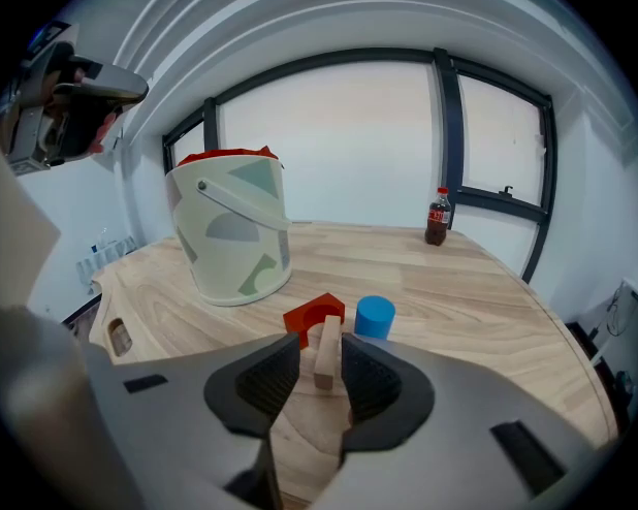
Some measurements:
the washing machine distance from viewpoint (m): Not in the image.
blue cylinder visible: Yes.
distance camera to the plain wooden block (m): 0.11
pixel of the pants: Not in this picture.
